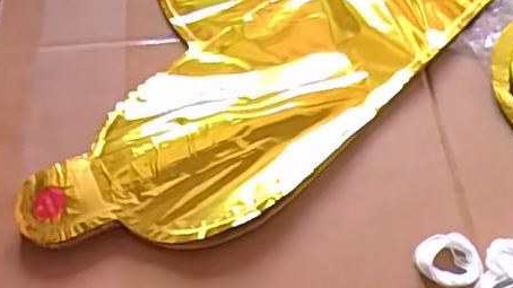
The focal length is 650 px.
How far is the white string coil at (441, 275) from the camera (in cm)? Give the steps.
Edge pixels: (413, 260), (481, 260)
Physical size: about 3.2 cm
Size in pixels = 481 - 413 = 68 px
Depth = focal length * physical size / size in pixels = 650 * 3.2 / 68 = 30.6 cm
